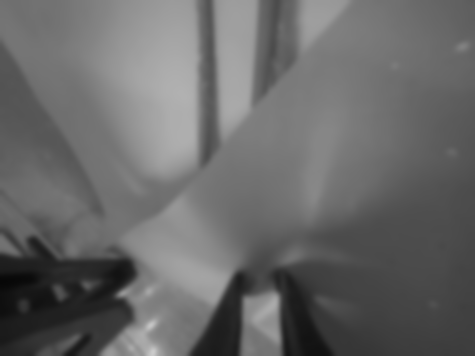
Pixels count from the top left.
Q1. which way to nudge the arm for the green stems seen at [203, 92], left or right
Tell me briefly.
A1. It's left for the green stems seen at [203, 92].

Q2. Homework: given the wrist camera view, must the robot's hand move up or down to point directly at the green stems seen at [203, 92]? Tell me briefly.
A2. Looks like up.

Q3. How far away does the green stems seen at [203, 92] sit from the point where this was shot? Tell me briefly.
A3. About 8.4 cm.

